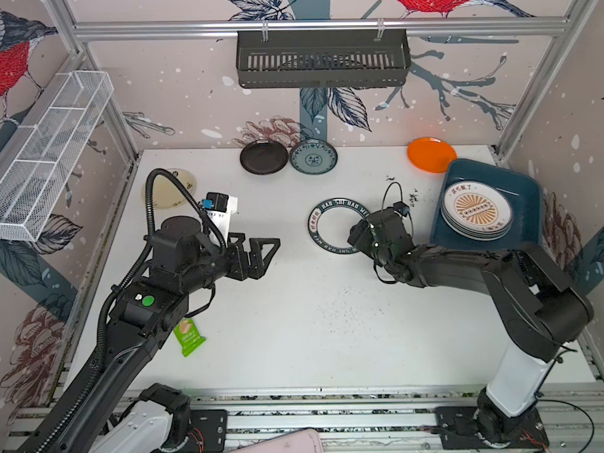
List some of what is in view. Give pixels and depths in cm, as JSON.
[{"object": "small green patterned plate", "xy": [310, 155], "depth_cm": 121.1}, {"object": "black round plate", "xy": [262, 157], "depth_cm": 130.2}, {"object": "orange plastic plate", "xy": [434, 155], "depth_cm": 120.5}, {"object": "white wire mesh shelf", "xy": [15, 209], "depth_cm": 70.6}]
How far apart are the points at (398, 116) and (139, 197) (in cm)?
80.2
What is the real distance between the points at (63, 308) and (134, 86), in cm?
59.8
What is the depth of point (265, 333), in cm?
87.2
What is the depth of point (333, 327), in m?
0.875
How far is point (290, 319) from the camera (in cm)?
88.9
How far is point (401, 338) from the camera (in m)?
0.866
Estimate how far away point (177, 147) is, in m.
1.249
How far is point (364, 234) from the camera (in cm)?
88.1
